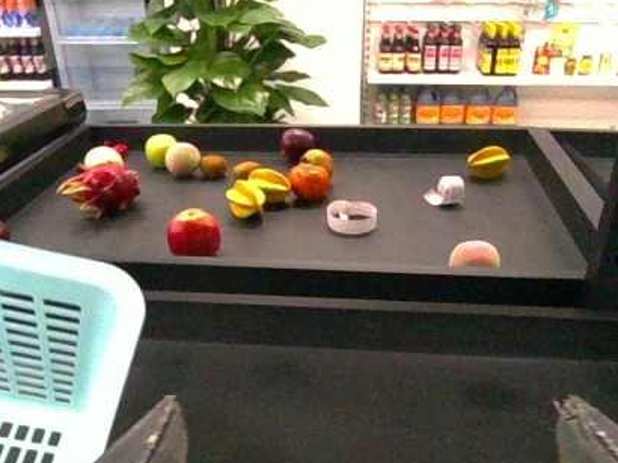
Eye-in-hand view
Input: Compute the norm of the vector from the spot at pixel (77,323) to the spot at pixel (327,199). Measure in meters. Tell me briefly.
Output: Close to 0.91 m.
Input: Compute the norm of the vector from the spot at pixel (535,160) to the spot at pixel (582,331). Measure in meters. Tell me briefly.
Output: Close to 0.68 m.
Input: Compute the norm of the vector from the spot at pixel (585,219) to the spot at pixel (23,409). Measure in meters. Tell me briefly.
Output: Close to 0.93 m.
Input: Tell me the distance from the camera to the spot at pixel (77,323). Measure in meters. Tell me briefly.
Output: Looks like 0.39 m.
